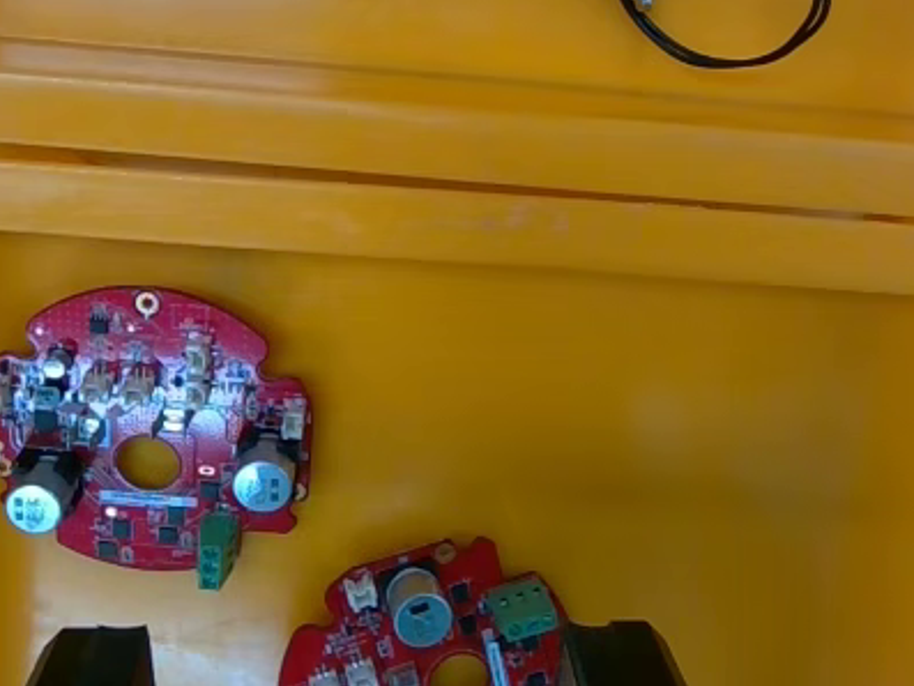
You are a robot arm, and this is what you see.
* **object width the green connector block seen at (516, 608):** 1.7 cm
* **the green connector block seen at (516, 608) depth from viewpoint:** 25.9 cm
